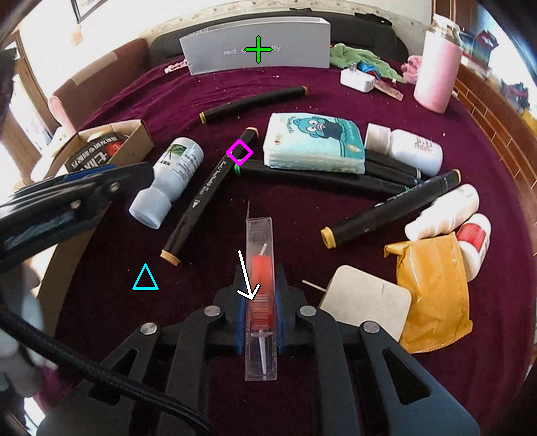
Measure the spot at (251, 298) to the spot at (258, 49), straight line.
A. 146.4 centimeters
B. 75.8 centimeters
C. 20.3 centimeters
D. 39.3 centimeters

D

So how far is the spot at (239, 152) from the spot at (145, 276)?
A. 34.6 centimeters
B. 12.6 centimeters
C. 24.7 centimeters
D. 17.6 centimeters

B

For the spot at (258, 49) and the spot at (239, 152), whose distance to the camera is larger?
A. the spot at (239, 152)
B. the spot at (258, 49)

B

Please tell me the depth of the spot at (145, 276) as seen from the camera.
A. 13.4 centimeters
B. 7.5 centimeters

A

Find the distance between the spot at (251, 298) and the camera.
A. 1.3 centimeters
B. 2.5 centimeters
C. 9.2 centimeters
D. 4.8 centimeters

C

